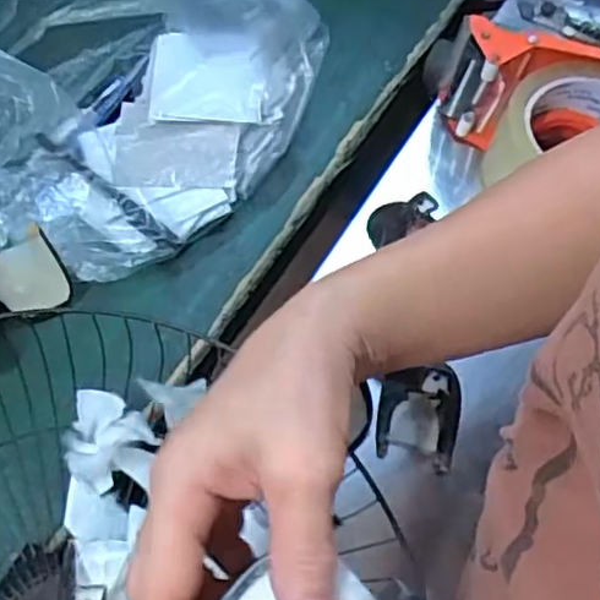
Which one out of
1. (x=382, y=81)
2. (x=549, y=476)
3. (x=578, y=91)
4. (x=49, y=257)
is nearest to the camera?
(x=549, y=476)

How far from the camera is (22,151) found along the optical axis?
20.05 inches

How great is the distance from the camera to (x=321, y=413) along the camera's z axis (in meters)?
0.267

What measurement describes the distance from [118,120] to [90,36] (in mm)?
98

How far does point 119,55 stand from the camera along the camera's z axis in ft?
2.003

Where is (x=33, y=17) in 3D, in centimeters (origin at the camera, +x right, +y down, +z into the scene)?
(-20.7, -21.9, 56.3)

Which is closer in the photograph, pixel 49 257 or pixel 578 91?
pixel 49 257

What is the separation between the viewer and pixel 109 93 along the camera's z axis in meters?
0.563

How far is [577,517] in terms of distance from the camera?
27.0 centimetres

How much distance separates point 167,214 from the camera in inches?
20.11

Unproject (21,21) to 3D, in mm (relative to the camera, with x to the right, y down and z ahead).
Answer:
(-216, -216, 562)

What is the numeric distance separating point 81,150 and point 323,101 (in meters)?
0.191

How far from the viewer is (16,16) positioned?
1.827 feet

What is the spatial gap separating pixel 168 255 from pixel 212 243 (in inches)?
1.58

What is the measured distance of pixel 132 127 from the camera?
53.7 centimetres

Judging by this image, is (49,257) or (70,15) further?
(70,15)

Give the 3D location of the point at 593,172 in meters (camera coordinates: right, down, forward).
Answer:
(0.127, -0.056, 0.337)

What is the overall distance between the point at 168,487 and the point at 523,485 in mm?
144

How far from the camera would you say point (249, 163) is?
54.4cm

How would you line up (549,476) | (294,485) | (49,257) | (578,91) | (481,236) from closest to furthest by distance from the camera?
1. (294,485)
2. (549,476)
3. (481,236)
4. (49,257)
5. (578,91)

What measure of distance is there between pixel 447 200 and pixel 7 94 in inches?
13.02

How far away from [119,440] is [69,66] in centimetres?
33.5
